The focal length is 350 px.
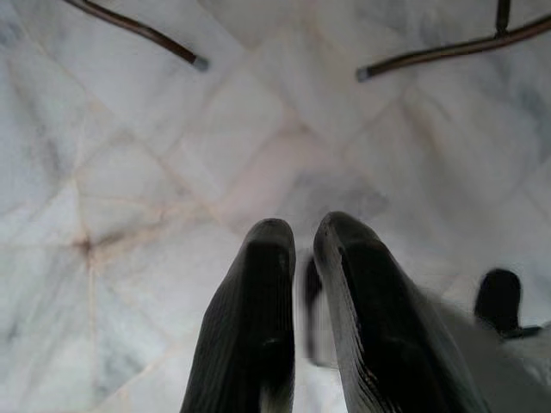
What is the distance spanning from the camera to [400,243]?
2.157ft

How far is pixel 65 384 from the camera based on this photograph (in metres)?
0.668

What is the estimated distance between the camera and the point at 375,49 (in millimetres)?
719

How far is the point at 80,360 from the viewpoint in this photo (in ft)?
2.199

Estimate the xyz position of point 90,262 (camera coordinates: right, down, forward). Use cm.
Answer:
(-37.2, 11.1, 68.7)

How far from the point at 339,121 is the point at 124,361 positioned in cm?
62.3

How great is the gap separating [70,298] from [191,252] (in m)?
0.258

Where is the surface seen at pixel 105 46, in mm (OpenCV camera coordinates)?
(-382, -352, 763)

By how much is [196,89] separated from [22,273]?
1.663ft

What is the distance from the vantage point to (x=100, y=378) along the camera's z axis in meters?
0.665

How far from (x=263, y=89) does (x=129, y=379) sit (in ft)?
2.035

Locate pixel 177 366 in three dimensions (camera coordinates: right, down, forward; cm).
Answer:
(-19.1, 30.3, 65.9)

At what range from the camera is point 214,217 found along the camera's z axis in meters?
0.681

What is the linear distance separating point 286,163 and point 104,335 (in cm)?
48.4

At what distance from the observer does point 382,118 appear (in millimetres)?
685

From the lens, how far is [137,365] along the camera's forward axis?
2.176 feet

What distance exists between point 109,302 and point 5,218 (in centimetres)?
28.3

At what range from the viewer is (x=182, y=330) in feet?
2.178
